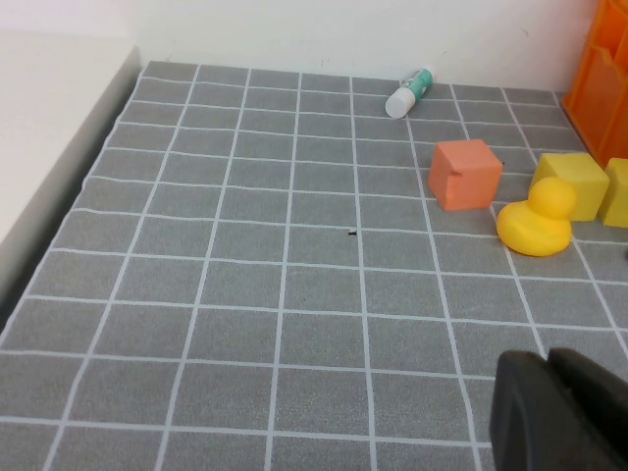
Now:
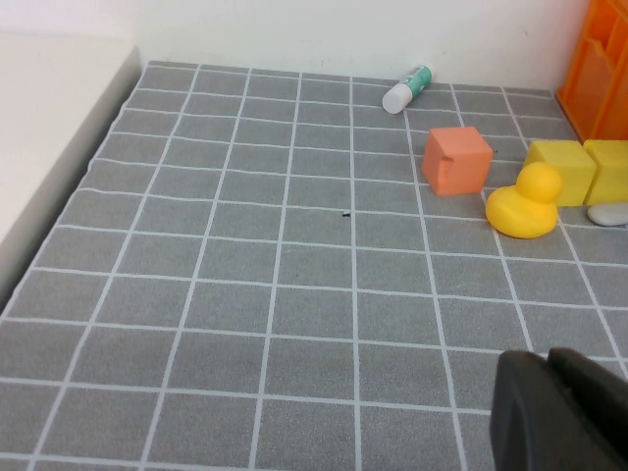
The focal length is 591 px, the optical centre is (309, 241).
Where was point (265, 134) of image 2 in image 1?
[265, 148]
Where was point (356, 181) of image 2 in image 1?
[361, 196]
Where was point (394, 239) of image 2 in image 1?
[403, 259]
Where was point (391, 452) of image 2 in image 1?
out of view
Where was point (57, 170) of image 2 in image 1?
[50, 189]
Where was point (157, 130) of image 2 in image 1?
[154, 144]
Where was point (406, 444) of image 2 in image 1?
out of view
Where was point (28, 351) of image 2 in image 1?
[23, 387]
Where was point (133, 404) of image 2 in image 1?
[136, 445]
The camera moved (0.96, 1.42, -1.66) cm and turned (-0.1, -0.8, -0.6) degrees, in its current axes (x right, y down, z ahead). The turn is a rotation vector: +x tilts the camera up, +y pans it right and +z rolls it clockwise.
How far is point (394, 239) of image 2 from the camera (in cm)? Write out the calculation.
Match in image 1: (403, 259)
Lens distortion: small
Corrected for the turn = (403, 259) rotated by (0.1, 0.8, 0.6) degrees = (411, 259)
Disparity in y = 259 - 239 = 20 px
Pixels from centre = 259 - 241 = 18 px
Depth = (focal length * move down - pixels from centre * move ahead) / disparity = (591 * 1.42 - 18 * (-1.66)) / 20 = (839.22 - (-29.88)) / 20 = 869.1 / 20 = 43.5 cm
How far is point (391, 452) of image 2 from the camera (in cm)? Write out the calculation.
Match in image 1: out of view, so can't triangulate
Estimated depth ~ 30.5 cm
